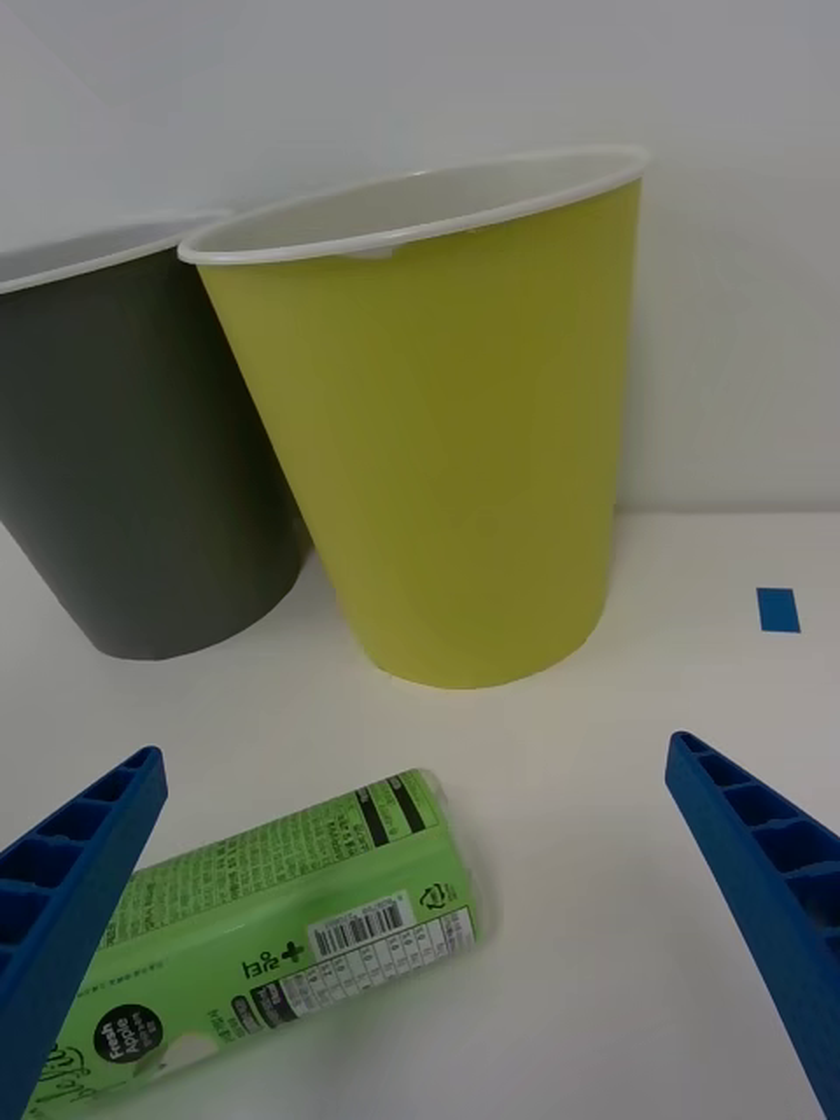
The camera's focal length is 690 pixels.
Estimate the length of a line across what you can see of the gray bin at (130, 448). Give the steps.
Real span ≈ 28.4 cm
Edges: (56, 244), (193, 649)
Span in pixels = sqrt((193 - 56)^2 + (649 - 244)^2) = 428 px
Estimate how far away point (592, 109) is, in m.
0.349
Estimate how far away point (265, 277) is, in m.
0.242
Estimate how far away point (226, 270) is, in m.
0.251
